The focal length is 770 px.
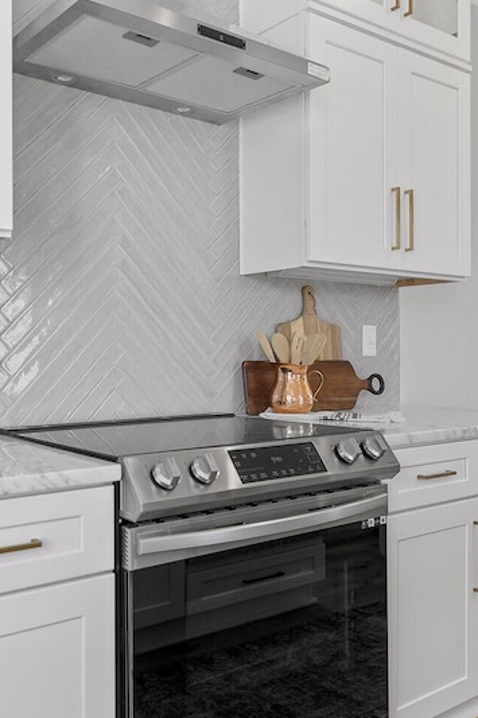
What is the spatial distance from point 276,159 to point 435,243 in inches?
27.6

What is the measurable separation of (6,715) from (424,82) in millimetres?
2364

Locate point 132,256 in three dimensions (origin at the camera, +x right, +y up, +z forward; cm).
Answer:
(-33, 31, 234)

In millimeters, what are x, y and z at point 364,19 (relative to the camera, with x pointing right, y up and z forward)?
(400, 1093, 2518)

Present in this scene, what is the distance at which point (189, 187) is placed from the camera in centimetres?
251

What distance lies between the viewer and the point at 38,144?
215 centimetres

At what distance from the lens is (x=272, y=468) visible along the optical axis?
174 cm

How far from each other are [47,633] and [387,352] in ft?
6.76

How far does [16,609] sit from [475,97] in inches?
124

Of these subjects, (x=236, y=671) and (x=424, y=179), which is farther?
(x=424, y=179)

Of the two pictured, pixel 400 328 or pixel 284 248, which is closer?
pixel 284 248

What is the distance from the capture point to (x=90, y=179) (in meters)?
2.26

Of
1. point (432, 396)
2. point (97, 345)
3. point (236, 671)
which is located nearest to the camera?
point (236, 671)

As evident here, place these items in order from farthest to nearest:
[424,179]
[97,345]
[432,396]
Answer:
[432,396]
[424,179]
[97,345]

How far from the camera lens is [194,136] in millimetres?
2525

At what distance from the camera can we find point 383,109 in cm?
261

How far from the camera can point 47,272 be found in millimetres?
2149

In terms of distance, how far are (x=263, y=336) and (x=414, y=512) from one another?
2.53 ft

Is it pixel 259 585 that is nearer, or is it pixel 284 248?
pixel 259 585

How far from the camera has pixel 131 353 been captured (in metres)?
2.33

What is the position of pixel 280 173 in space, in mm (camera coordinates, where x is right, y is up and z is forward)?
(131, 597, 2494)

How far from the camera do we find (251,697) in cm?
173

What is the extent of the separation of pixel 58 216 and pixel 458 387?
2063mm
